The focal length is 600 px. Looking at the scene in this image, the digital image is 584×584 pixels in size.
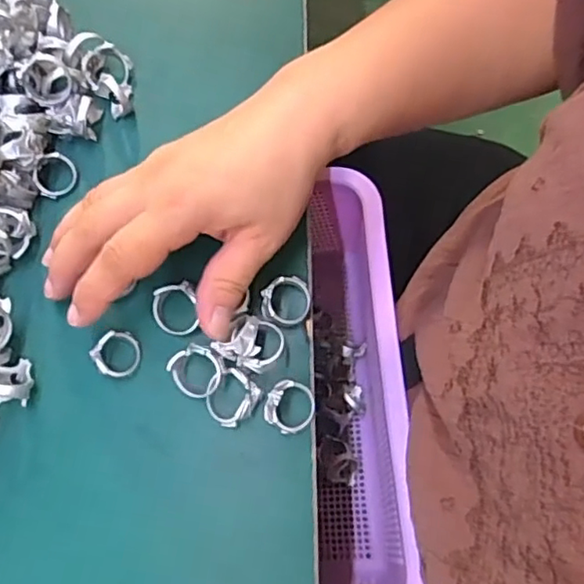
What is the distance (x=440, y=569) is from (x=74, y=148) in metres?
0.28

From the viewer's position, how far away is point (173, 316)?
303mm

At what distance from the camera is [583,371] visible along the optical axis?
193mm

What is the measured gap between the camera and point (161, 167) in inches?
10.38

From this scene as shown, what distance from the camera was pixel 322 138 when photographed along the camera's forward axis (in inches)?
10.69

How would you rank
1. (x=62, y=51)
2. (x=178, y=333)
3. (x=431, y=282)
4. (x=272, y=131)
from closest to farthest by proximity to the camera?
1. (x=272, y=131)
2. (x=178, y=333)
3. (x=62, y=51)
4. (x=431, y=282)

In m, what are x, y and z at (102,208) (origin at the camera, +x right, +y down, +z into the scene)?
(-0.086, -0.038, 0.270)

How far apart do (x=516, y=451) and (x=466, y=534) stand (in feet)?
0.15

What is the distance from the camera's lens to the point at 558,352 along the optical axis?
200mm

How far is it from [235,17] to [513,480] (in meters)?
0.30

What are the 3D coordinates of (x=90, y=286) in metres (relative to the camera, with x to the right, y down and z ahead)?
(-0.089, -0.003, 0.263)

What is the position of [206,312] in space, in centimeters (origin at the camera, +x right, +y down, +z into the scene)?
(-3.9, 0.9, 27.1)

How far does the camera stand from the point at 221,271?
10.80 inches

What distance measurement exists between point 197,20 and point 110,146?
0.311ft

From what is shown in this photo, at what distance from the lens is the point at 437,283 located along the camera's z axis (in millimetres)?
375

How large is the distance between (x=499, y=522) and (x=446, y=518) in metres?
0.03

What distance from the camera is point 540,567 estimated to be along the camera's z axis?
7.44 inches

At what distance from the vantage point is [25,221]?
304mm

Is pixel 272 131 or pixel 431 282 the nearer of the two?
pixel 272 131

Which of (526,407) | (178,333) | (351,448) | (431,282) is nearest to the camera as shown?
(526,407)

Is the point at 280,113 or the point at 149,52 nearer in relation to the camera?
the point at 280,113

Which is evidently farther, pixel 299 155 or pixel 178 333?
pixel 178 333

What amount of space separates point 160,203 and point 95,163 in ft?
0.31
